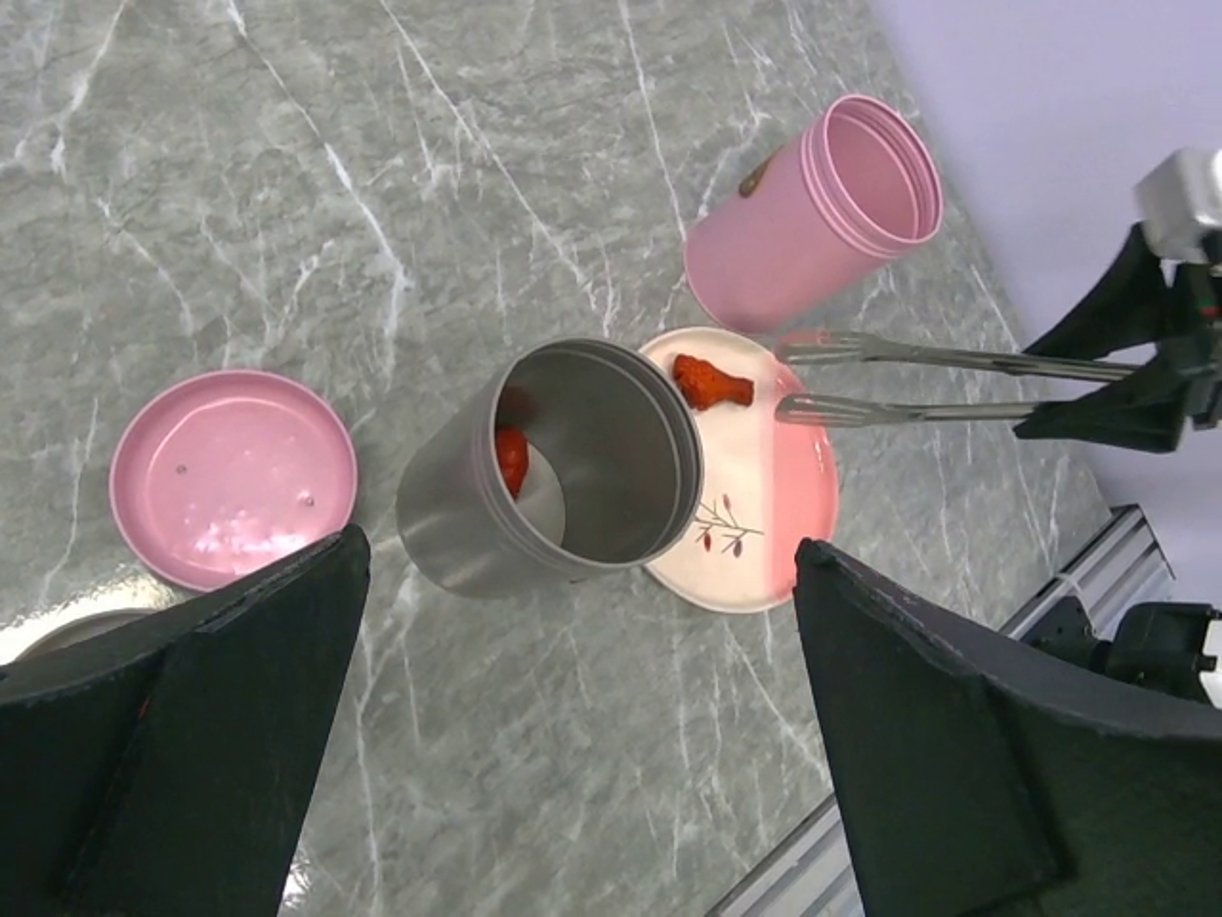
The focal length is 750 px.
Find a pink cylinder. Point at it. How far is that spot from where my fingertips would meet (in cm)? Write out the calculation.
Where the fingertips would meet: pixel (578, 552), depth ~ 14.9 cm
Pink cylinder: pixel (846, 199), depth ~ 44.9 cm
Forward = object depth - fingertip depth = 44.9 - 14.9 = 30.0 cm
Right of the fingertips ~ 15.0 cm
Down from the fingertips ~ -17.7 cm
Straight-line distance = sqrt(forward**2 + right**2 + down**2) = sqrt(30.0**2 + 15.0**2 + (-17.7)**2) = 37.9 cm
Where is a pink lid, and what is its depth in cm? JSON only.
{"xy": [235, 467], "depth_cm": 38.6}
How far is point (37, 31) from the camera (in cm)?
39.8
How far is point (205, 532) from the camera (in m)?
0.374
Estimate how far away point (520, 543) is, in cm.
31.1
